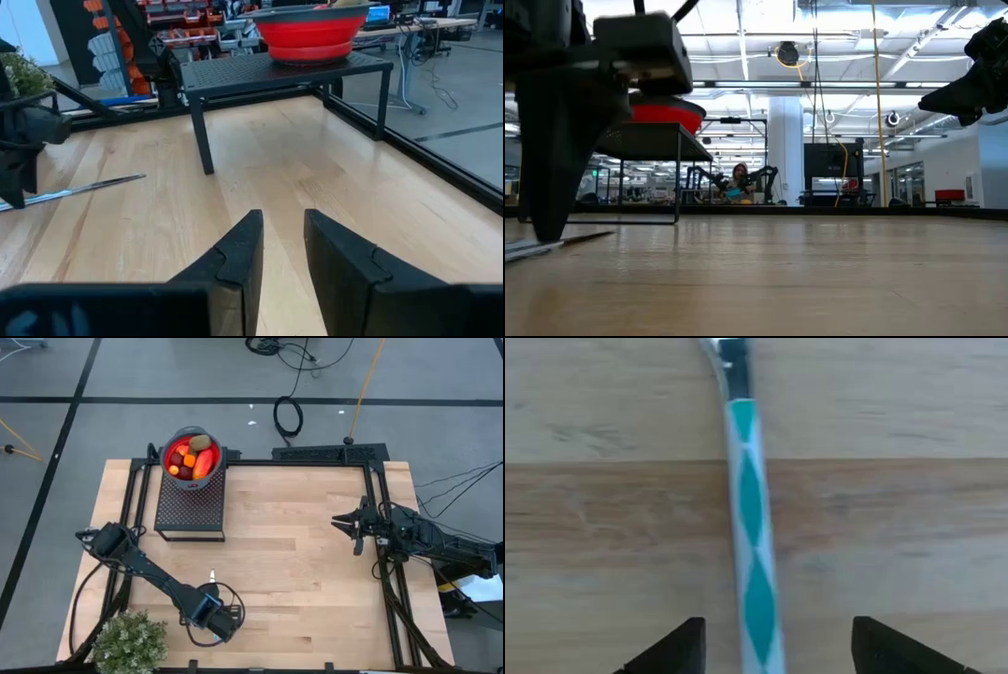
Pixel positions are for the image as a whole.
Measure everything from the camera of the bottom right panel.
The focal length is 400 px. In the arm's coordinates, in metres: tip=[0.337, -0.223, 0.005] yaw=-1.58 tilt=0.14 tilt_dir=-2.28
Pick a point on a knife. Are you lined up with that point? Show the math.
Knife: at (755, 582)
Spot straight below the gripper: (773, 618)
Gap right in the picture ≈ -0.005 m
Gap up in the picture ≈ 0.012 m
Picture right, in the arm's axes = (cos(yaw), sin(yaw)) = (cos(-1.58), sin(-1.58)) = (-0.009, -1.000)
Picture up, in the arm's axes = (-sin(yaw), cos(yaw)) = (1.000, -0.009)
Move = gap right × picture right + gap up × picture up = -0.005 × (-0.009, -1.000) + 0.012 × (1.000, -0.009) = (0.012, 0.005) m
Target = tip + move = (0.337, -0.223) + (0.012, 0.005) = (0.349, -0.218) m
Distance to move = √(0.012² + 0.005²) = 0.013 m
Lined up (within 0.02 m)? 0.013 < 0.02, so yes
